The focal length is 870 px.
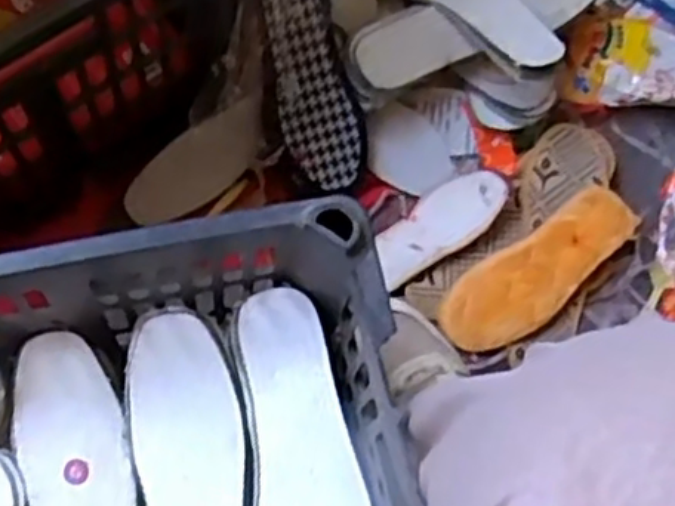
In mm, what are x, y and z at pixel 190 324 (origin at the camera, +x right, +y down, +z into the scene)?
(-94, 46, 550)

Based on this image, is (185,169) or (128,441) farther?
(185,169)

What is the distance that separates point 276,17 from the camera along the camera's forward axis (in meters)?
0.71

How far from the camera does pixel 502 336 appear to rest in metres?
0.74

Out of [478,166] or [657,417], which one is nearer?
[657,417]

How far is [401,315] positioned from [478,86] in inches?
8.81

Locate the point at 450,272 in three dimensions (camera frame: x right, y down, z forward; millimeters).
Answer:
(93, 17, 766)

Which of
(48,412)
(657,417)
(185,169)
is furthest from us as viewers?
(185,169)

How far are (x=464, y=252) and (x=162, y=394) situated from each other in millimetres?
328

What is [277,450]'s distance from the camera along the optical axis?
546 mm

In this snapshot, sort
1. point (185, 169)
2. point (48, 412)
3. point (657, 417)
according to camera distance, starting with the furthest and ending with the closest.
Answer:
point (185, 169) > point (48, 412) > point (657, 417)

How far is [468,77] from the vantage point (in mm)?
789

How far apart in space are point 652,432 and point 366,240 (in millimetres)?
236

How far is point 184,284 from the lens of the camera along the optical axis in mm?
536

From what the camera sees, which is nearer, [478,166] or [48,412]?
[48,412]

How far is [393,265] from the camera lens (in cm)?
74.9

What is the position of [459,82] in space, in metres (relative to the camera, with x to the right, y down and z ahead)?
(0.105, -0.152, 0.797)

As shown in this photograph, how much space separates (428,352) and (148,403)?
0.24m

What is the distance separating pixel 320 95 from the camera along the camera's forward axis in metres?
0.74

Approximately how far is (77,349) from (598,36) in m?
0.56

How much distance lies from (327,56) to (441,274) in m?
0.21

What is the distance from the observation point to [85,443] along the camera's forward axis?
1.753ft

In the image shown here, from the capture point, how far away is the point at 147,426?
0.53 m
